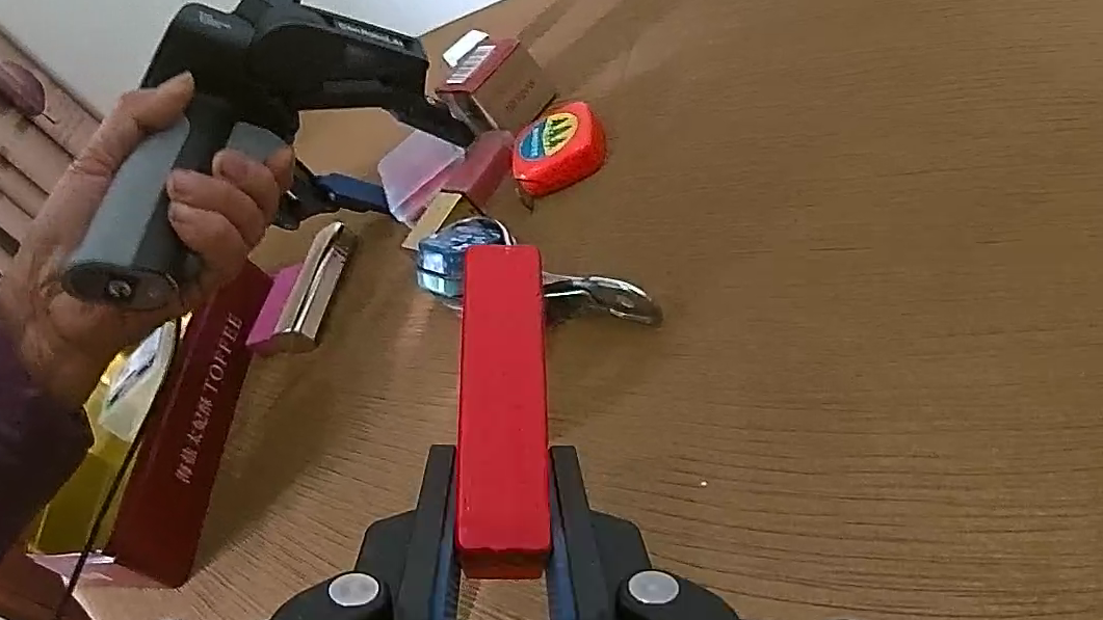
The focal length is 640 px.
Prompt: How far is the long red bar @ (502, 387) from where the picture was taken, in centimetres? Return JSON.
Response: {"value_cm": 10.3}

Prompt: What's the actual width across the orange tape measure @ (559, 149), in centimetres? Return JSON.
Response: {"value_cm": 4.9}

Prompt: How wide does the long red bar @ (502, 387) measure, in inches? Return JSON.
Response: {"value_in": 0.6}

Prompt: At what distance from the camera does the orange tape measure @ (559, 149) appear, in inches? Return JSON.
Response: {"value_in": 11.4}

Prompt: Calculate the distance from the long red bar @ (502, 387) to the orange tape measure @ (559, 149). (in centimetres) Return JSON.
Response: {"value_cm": 20.6}

